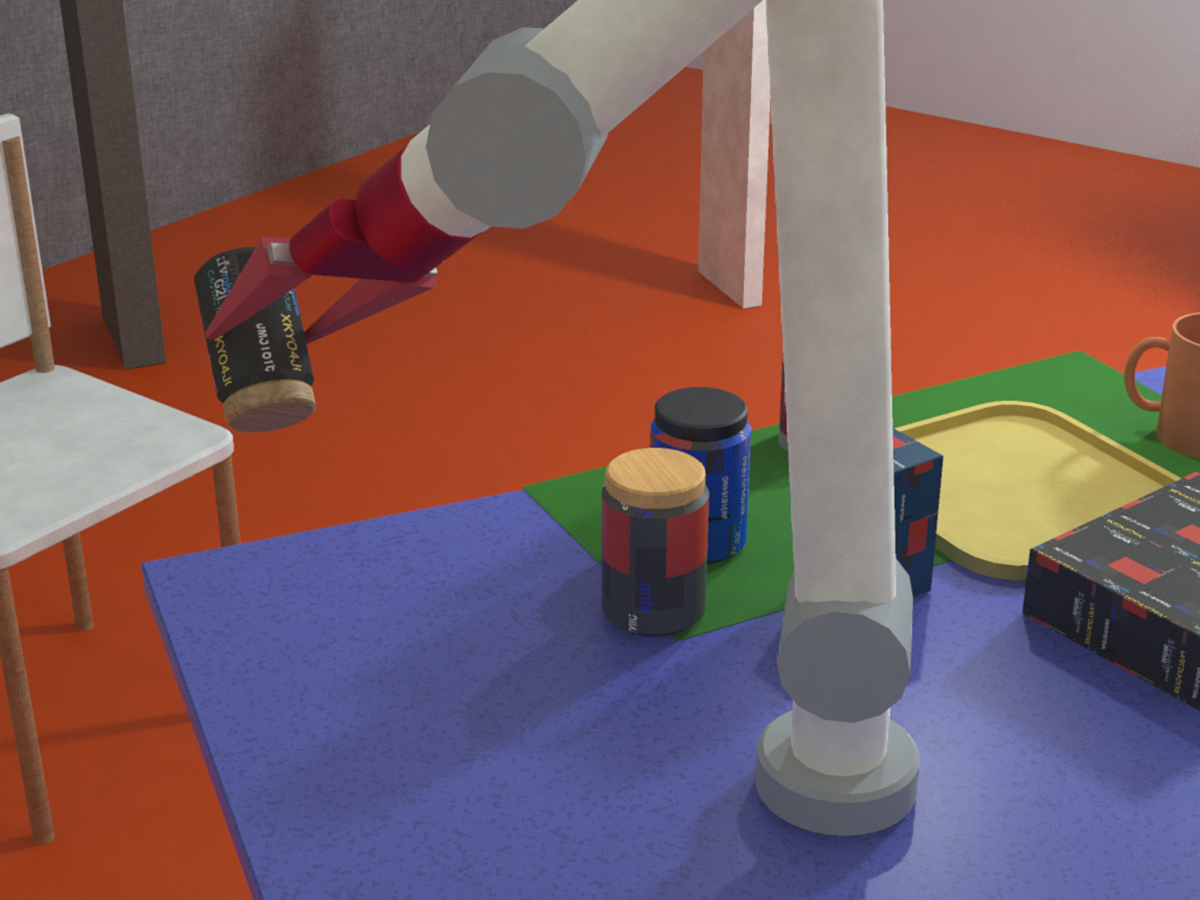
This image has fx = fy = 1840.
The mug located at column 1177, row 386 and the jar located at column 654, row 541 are 0.59 metres apart.
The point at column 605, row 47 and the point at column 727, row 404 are 0.58 metres apart.
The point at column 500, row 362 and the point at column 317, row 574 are 2.40 metres apart.
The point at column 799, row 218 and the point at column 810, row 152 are 0.04 metres apart.
